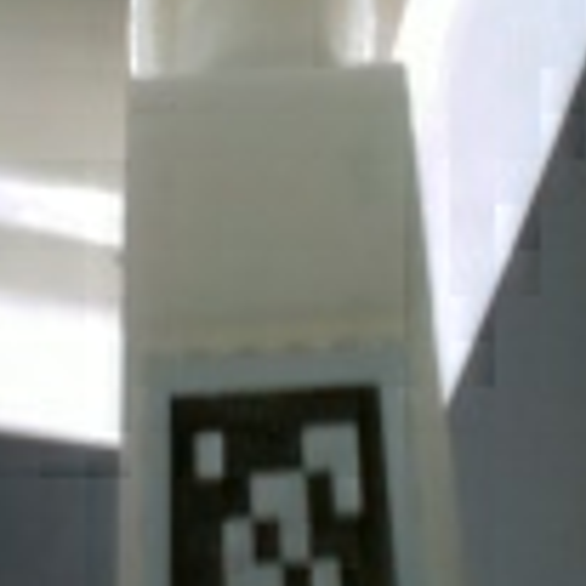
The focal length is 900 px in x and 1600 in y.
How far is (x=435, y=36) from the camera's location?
0.122 metres

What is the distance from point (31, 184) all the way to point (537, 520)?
15.1 cm

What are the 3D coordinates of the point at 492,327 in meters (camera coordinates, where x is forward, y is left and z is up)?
(0.198, -0.043, -0.004)

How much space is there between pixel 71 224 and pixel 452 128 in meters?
0.057

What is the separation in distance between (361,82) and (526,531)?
0.542 ft

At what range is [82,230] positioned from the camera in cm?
13.4

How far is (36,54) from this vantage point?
0.137 m

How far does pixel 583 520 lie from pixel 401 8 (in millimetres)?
141

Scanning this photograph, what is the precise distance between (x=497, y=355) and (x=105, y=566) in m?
0.100

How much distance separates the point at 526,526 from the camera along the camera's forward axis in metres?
0.234

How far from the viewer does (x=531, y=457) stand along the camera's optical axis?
222 mm

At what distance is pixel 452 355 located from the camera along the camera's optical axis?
0.153m

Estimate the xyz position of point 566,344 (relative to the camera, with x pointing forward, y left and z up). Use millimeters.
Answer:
(203, -60, -6)

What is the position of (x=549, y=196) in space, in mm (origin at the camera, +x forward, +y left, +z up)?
(182, -50, 11)

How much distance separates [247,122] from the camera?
8.5 cm

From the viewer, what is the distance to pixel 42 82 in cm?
13.5

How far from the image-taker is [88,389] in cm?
14.8
